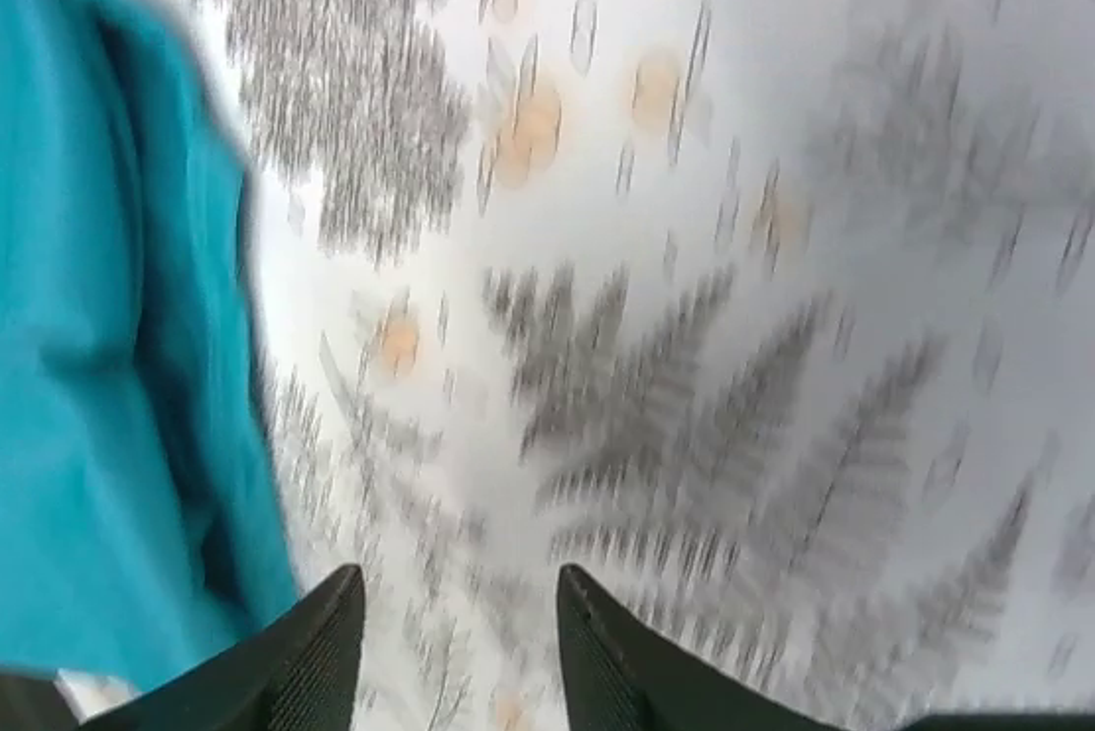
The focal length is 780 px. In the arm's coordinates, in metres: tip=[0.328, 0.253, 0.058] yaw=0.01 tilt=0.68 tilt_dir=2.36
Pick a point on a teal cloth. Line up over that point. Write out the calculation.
Teal cloth: pixel (52, 446)
Going straight down, the gripper lands at: (552, 495)
Error right in the image ≈ -0.150 m
Error up in the image ≈ -0.005 m, after correcting for the viewing angle (in raw pixels, the point is above the landing spot)
Image right, in the arm's axes = (cos(yaw), sin(yaw)) = (cos(0.01), sin(0.01)) = (1.000, 0.010)
Image up, in the arm's axes = (-sin(yaw), cos(yaw)) = (-0.010, 1.000)
Move = error right * image right + error up * image up = -0.150 * (1.000, 0.010) + (-0.005) * (-0.010, 1.000) = (-0.150, -0.007) m
Target = tip + move = (0.328, 0.253) + (-0.150, -0.007) = (0.178, 0.246) m
Distance to move = sqrt((-0.150)^2 + (-0.007)^2) = 0.150 m
Lined up to begin with (within 0.02 m)? 0.150 >= 0.02, so no
